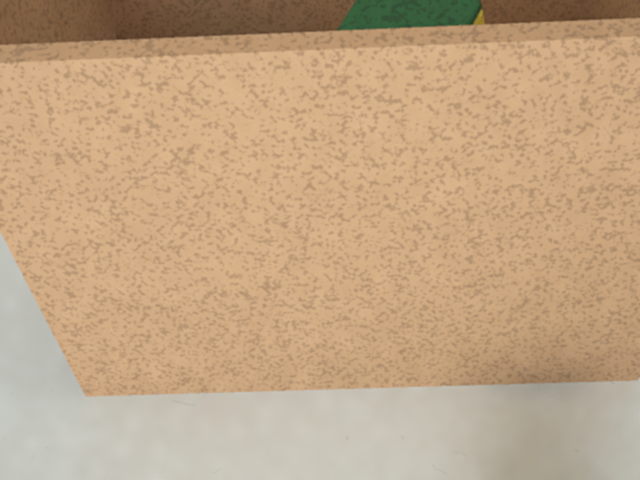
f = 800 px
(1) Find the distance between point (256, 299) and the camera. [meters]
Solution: 0.372 m
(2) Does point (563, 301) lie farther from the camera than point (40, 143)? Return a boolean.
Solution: True
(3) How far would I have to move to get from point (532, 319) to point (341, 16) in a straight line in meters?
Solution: 0.214 m
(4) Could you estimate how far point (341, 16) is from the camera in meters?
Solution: 0.476 m
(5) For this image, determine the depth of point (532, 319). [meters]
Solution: 0.386 m
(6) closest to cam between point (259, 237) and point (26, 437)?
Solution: Point (259, 237)
